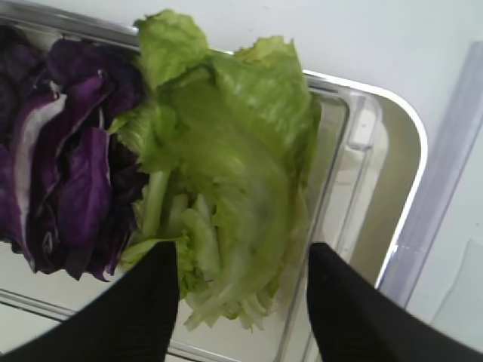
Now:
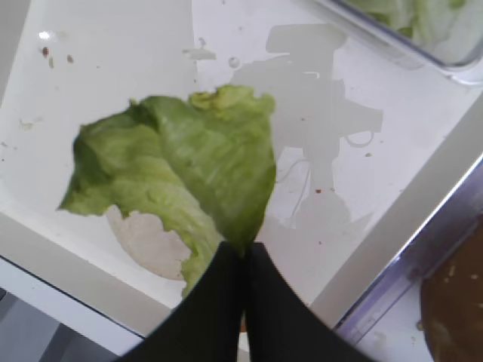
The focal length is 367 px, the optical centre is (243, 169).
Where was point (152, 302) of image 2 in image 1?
out of view
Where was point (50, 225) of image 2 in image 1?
out of view
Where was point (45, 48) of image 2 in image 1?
out of view
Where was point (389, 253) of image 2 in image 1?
out of view
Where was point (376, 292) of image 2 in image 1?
out of view
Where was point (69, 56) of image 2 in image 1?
out of view
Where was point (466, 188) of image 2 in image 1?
out of view
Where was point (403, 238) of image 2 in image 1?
out of view
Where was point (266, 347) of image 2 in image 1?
on the gripper
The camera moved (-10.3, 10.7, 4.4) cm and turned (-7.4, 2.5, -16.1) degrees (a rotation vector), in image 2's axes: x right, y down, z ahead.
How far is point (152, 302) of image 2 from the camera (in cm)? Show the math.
Match in image 1: out of view, so can't triangulate
Depth ≈ 26.0 cm
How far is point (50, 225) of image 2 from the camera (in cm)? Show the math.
Match in image 1: out of view, so can't triangulate
Depth ≈ 25.4 cm
